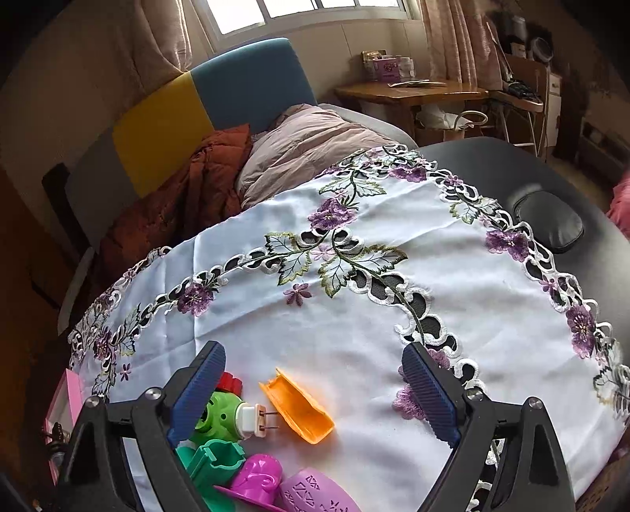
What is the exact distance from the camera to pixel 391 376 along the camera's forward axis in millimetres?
174

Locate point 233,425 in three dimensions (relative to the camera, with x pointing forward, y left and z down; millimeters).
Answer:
(152, 61, 114)

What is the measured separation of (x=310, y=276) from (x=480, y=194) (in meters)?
0.26

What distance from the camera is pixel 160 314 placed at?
0.29 metres

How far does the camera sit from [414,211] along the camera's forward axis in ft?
0.91

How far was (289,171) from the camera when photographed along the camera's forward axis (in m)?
0.46

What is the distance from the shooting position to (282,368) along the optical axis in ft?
0.67

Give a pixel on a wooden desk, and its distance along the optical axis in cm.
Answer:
(409, 93), 59.3 cm

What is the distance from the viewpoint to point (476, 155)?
0.33 meters

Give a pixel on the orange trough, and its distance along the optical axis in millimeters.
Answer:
[299, 407], 169 millimeters

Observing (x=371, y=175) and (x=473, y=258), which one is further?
(x=371, y=175)

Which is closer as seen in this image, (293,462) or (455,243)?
(293,462)

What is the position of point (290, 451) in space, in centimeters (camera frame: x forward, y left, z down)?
(15.4, 1.8, 13.9)

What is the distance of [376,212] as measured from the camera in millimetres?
291

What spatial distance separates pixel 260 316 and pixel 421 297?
0.528 ft

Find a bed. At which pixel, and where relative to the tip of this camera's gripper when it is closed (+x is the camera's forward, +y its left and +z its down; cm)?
(303, 149), offset (33.8, 2.2, -30.7)

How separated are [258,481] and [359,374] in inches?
4.56

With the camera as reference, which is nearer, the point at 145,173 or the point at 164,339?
the point at 164,339

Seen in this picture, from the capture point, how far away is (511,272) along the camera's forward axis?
18.9 cm

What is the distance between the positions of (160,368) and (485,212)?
1.465 feet
